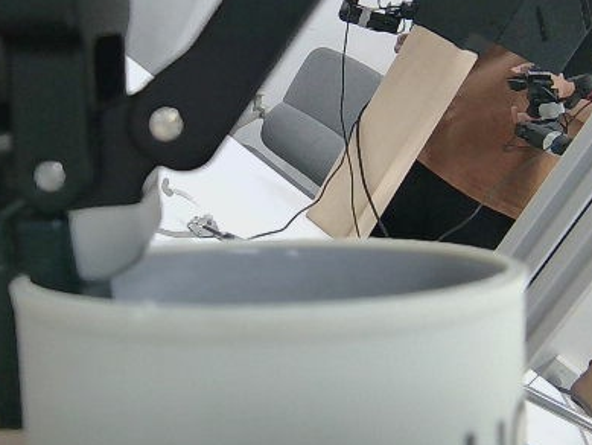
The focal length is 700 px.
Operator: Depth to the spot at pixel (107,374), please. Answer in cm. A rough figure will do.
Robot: Close to 11 cm.
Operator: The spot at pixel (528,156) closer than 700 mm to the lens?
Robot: no
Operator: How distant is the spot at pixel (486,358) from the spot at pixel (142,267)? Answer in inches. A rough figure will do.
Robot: Estimated: 3 in.
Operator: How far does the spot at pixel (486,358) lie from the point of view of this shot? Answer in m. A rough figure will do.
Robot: Depth: 0.12 m.
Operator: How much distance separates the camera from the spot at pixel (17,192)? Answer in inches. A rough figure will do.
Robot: I'd say 5 in.
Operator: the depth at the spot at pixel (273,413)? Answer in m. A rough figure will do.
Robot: That's 0.11 m.
